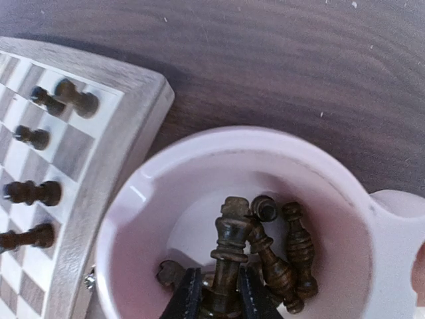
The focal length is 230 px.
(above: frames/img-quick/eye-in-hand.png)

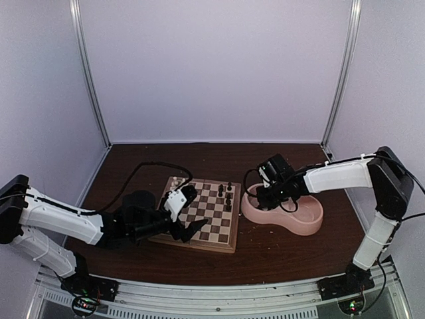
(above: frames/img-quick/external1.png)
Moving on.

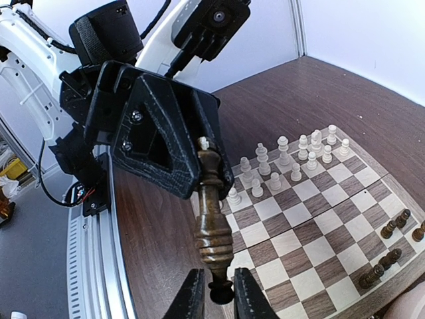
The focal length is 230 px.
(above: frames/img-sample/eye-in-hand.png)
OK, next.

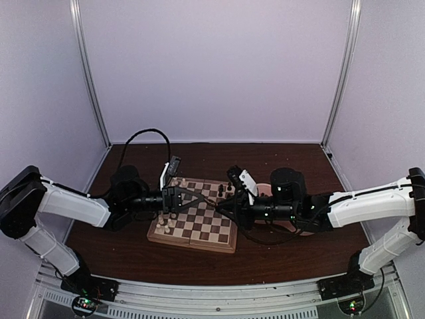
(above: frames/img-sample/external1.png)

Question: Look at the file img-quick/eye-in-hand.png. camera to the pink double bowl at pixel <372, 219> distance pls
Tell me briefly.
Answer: Measured from the camera, the pink double bowl at pixel <372, 219> is 80 mm away.

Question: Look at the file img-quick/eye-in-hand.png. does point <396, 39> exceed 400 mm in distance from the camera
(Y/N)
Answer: N.

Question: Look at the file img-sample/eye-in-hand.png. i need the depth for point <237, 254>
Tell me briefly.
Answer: The camera sees point <237, 254> at a depth of 256 mm.

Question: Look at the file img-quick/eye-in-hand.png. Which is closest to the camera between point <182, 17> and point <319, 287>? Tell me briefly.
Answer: Of point <182, 17> and point <319, 287>, the lower depth value goes to point <319, 287>.

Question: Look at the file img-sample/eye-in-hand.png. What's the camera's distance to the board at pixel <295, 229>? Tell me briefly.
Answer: In camera coordinates, the board at pixel <295, 229> has a depth of 258 mm.

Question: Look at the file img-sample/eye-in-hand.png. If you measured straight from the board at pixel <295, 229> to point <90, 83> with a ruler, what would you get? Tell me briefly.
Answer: The segment joining the board at pixel <295, 229> and point <90, 83> has a length of 296 mm.

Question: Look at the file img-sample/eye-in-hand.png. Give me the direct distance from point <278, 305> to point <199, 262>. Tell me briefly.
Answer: Between point <278, 305> and point <199, 262>, the distance is 125 mm.

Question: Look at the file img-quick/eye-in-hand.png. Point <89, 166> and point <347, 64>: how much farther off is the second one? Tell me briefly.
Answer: Relative to point <89, 166>, point <347, 64> is further back by 23 mm.

